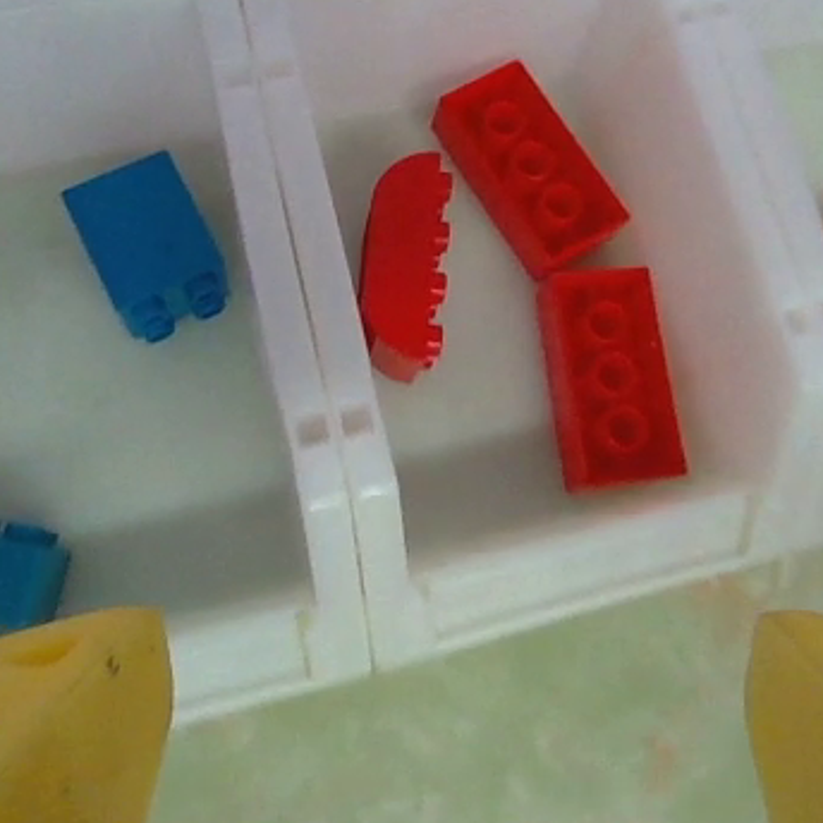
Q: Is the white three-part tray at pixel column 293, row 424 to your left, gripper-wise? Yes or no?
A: yes
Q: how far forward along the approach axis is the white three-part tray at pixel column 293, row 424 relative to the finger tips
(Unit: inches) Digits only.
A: 3.8
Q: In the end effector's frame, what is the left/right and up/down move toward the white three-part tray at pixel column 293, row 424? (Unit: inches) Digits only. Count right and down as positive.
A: -1.4, 2.0
